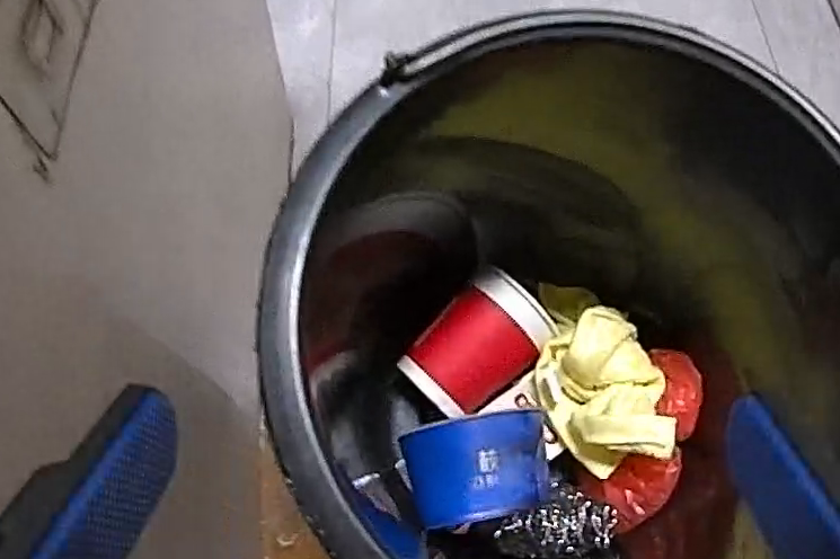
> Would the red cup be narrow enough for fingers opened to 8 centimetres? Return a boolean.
true
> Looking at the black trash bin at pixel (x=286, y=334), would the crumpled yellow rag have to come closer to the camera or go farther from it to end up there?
closer
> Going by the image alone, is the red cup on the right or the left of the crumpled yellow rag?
left
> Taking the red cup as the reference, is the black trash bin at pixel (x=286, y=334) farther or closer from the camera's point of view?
closer
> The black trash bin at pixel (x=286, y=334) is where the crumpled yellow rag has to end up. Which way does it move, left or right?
left
